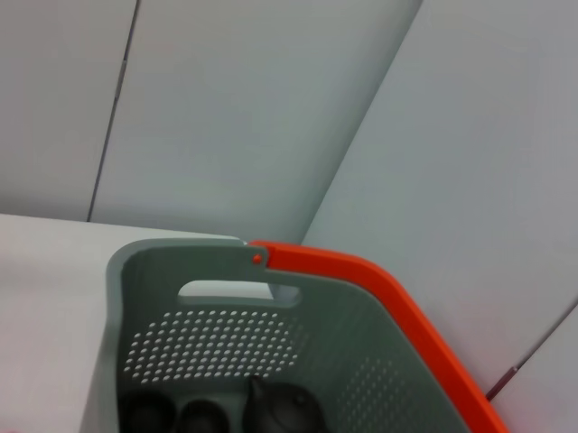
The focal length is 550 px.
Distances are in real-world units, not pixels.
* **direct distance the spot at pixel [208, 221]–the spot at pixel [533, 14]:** 470 millimeters
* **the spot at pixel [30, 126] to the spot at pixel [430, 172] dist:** 441 millimeters
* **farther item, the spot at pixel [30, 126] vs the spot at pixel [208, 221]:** the spot at pixel [208, 221]
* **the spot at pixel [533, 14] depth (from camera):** 503 millimeters
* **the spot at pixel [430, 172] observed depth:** 605 millimeters
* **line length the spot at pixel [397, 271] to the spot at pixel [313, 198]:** 215 millimeters
